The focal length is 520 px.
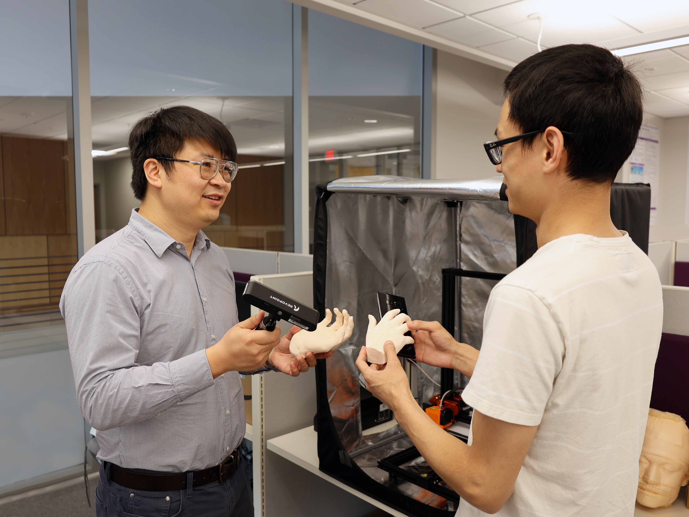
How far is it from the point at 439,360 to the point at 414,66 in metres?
4.20

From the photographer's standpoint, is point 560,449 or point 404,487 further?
point 404,487

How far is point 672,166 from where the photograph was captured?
695 cm

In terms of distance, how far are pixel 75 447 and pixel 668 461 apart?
2.86 metres

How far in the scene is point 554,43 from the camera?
387 centimetres

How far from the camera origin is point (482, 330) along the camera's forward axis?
1913 mm

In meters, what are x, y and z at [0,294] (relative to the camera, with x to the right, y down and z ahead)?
(-1.72, 0.18, 2.65)

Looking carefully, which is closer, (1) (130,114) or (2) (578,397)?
(2) (578,397)

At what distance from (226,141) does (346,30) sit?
337 centimetres

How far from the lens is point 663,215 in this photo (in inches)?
278

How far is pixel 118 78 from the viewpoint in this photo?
115 inches

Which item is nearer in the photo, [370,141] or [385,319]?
[385,319]

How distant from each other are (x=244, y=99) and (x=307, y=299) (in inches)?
86.0

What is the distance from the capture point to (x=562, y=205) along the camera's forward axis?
2.41 feet

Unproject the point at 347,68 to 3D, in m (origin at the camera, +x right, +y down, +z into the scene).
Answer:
(0.03, -1.56, 4.26)

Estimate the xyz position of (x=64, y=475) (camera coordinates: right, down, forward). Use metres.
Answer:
(-1.52, 1.18, 2.86)

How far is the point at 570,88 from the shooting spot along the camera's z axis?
0.68m

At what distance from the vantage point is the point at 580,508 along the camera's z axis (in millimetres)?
722

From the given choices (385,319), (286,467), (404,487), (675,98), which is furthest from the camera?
(675,98)

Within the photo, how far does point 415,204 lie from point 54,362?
2.20 meters

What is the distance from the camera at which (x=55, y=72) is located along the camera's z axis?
271cm

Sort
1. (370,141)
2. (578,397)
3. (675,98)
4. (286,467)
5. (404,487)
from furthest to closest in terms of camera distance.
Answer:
1. (675,98)
2. (370,141)
3. (286,467)
4. (404,487)
5. (578,397)

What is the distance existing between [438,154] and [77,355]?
4188 mm
